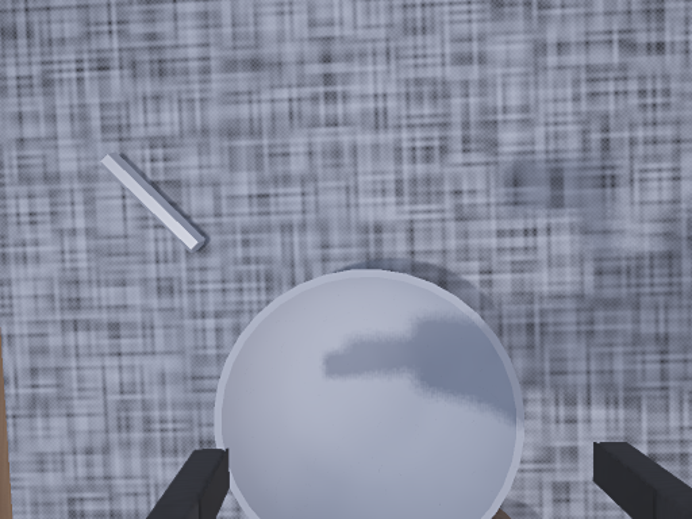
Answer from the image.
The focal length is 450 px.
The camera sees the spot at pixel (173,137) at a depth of 207 mm.
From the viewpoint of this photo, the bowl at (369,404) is 204 mm away.
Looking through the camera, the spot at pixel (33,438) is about 215 mm away.
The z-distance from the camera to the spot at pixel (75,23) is 207 mm.
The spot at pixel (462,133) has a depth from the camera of 202 mm.
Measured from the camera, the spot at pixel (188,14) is 205 mm away.
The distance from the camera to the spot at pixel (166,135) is 207 mm.
